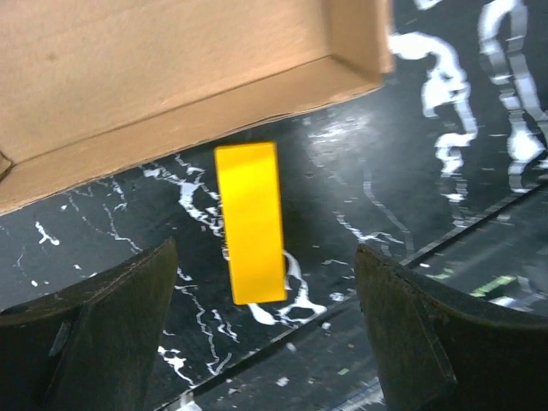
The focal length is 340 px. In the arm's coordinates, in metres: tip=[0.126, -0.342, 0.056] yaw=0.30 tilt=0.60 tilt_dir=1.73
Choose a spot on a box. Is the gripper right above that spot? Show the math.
Box: at (115, 85)
Going straight down, the gripper lands at: (260, 232)
Offset right in the image: about -0.068 m
Offset up in the image: about 0.072 m
Image right, in the arm's axes = (cos(yaw), sin(yaw)) = (cos(0.30), sin(0.30)) = (0.955, 0.296)
Image up, in the arm's axes = (-sin(yaw), cos(yaw)) = (-0.296, 0.955)
Move = offset right * image right + offset up * image up = -0.068 * (0.955, 0.296) + 0.072 * (-0.296, 0.955) = (-0.086, 0.049) m
Goal = tip + move = (0.126, -0.342) + (-0.086, 0.049) = (0.040, -0.293) m
Length of the move = sqrt((-0.086)^2 + 0.049^2) = 0.099 m
Lined up (within 0.02 m)? 0.099 >= 0.02, so no
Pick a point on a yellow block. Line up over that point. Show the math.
Yellow block: at (248, 180)
Going straight down, the gripper lands at: (260, 232)
Offset right in the image: about -0.005 m
Offset up in the image: about 0.028 m
Image right, in the arm's axes = (cos(yaw), sin(yaw)) = (cos(0.30), sin(0.30)) = (0.955, 0.296)
Image up, in the arm's axes = (-sin(yaw), cos(yaw)) = (-0.296, 0.955)
Move = offset right * image right + offset up * image up = -0.005 * (0.955, 0.296) + 0.028 * (-0.296, 0.955) = (-0.013, 0.025) m
Goal = tip + move = (0.126, -0.342) + (-0.013, 0.025) = (0.113, -0.317) m
Length of the move = sqrt((-0.013)^2 + 0.025^2) = 0.028 m
Already lined up (within 0.02 m)? 0.028 >= 0.02, so no
